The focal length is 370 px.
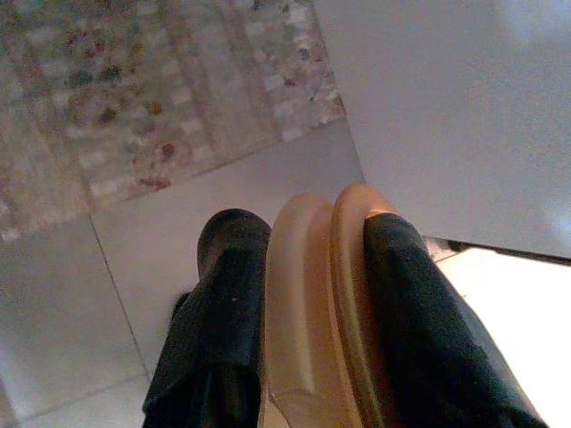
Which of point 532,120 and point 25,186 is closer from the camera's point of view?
point 532,120

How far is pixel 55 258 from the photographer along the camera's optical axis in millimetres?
602

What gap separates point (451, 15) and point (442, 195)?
0.220 m

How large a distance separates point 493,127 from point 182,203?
48.5 centimetres

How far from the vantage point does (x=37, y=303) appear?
59.9cm

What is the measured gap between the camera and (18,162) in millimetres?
582

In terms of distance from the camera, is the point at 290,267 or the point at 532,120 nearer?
the point at 290,267

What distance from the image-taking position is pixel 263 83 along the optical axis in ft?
2.140

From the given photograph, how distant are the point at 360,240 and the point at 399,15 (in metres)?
0.464

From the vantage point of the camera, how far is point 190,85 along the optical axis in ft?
2.059

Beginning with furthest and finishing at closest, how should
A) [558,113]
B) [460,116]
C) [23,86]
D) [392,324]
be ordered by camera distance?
[23,86] > [460,116] > [558,113] > [392,324]

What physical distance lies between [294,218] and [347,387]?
0.133 feet

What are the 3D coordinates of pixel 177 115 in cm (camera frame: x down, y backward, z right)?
(-17.5, -62.6, -19.3)

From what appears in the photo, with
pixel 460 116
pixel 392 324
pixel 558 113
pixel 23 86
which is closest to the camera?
pixel 392 324

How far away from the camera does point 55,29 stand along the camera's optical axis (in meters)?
0.583

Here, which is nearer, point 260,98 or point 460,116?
point 460,116

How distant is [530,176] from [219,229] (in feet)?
1.180

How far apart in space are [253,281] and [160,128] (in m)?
0.616

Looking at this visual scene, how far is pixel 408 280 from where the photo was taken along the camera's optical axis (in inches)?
2.57

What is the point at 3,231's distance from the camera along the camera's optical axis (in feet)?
1.916

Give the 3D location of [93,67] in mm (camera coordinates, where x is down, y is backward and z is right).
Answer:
(-248, -596, -326)

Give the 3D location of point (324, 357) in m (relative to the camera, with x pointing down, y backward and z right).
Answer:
(0.025, -0.064, 0.006)

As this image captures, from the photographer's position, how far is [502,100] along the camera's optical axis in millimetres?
351
